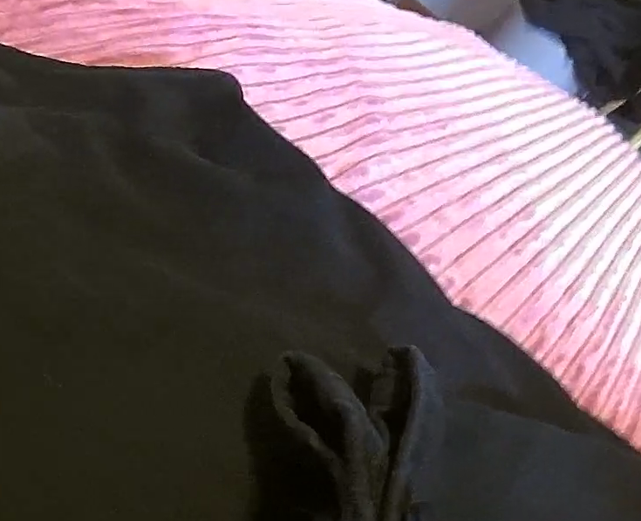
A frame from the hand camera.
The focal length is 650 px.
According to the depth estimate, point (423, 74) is 482 mm from the camera.
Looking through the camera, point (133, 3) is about 354 mm away.
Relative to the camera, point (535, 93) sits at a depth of 636 mm.
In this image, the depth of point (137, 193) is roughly 207 mm.
